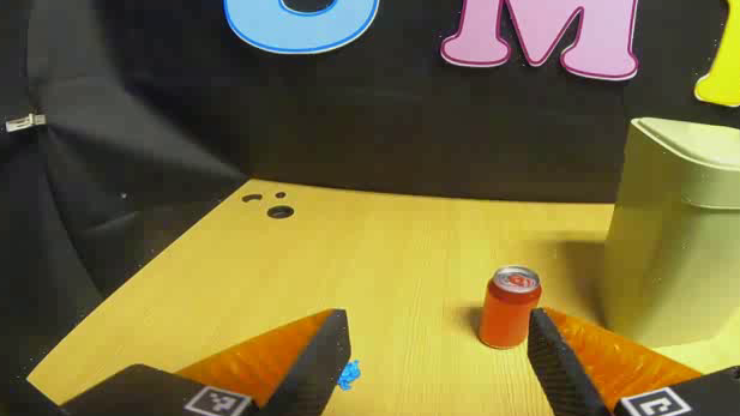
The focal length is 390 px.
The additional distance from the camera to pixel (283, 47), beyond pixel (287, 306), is 90 mm.
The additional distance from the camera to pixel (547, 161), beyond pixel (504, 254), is 75 mm.
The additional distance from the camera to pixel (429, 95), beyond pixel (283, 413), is 421 mm.
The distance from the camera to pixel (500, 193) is 589 mm.
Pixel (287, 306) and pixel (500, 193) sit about 386 mm from each other.
